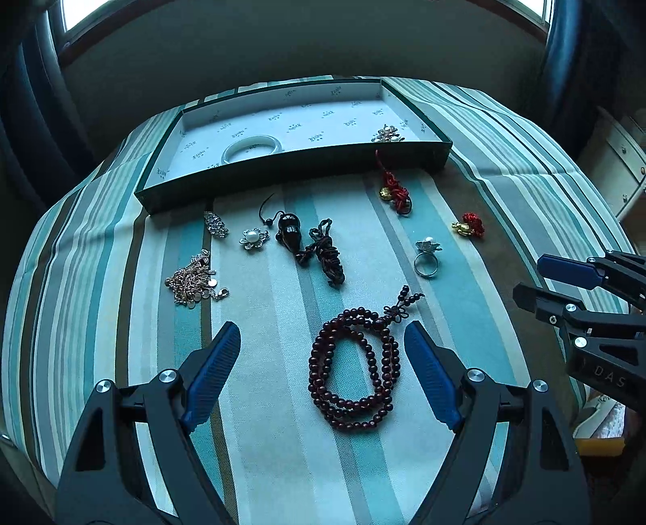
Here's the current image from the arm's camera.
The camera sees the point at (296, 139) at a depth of 10.8 inches.
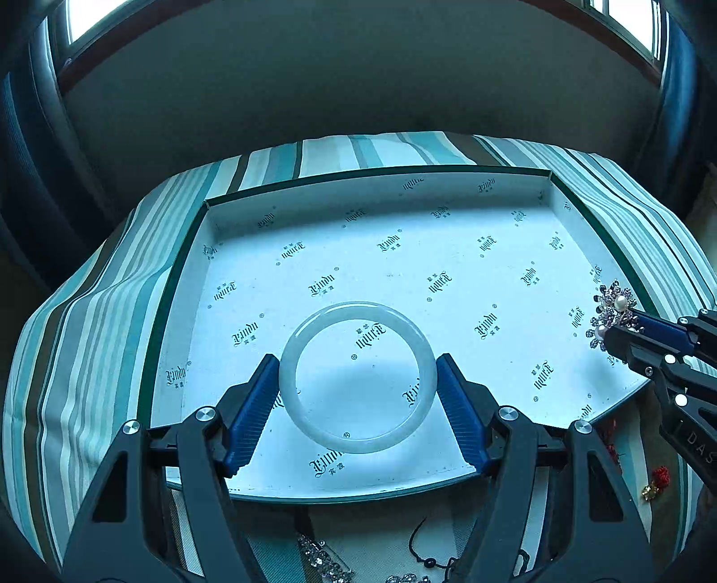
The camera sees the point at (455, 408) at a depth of 3.6 inches.
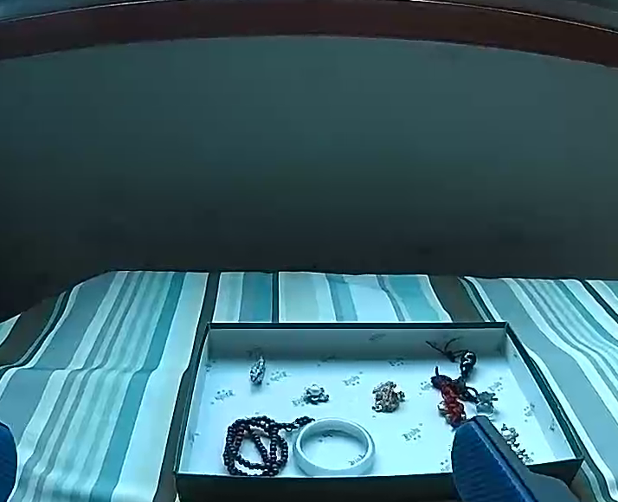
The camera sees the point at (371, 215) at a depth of 38.6 inches.
